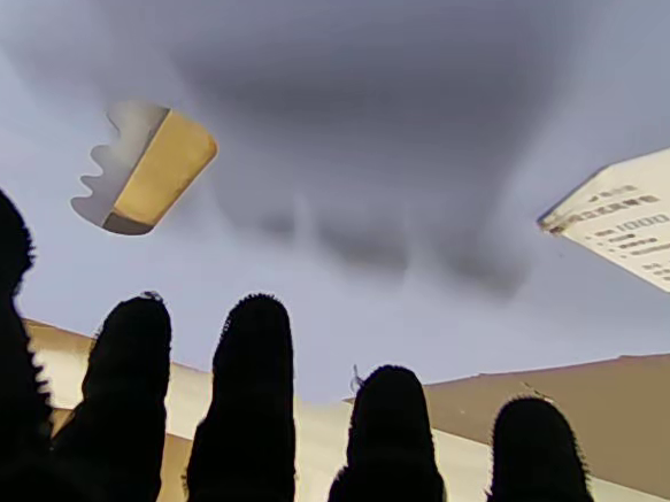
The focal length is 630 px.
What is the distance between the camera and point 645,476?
0.453m

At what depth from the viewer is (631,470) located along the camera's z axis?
1.465 feet

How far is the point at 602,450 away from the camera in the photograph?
43.1cm

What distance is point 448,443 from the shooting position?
0.507 m
